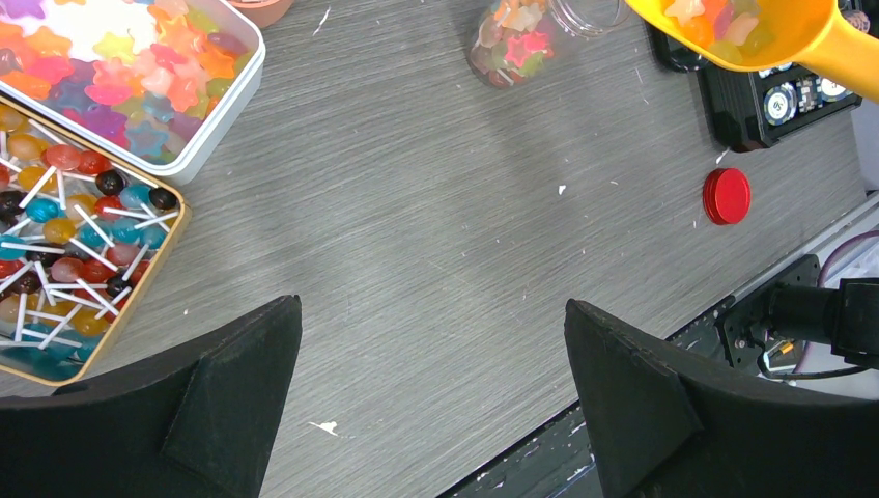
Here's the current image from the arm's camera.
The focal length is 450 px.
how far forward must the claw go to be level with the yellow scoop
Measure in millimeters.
The approach depth from the fingertips to the yellow scoop is about 148 millimeters.
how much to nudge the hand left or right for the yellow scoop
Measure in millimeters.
The lateral shift required before the jaws line up with the yellow scoop is 199 millimeters right.
